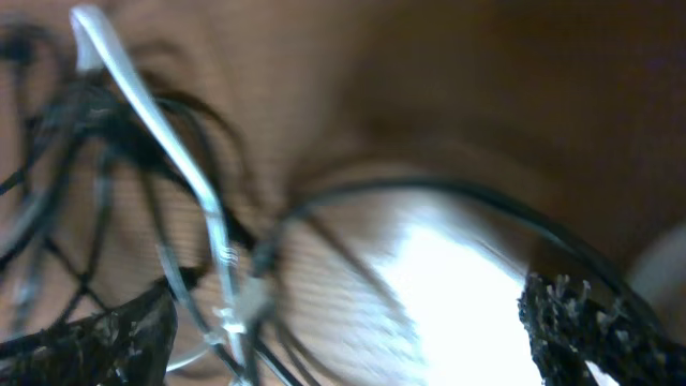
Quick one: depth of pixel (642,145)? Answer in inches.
3.0 in, roughly.
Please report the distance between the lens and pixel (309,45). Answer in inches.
4.3 in or so.
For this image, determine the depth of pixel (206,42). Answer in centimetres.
12.7 cm from the camera.
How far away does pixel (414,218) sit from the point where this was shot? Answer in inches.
About 4.2 in.
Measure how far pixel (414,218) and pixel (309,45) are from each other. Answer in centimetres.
Just about 6.3 cm.
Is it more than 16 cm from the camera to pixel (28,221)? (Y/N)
Y.
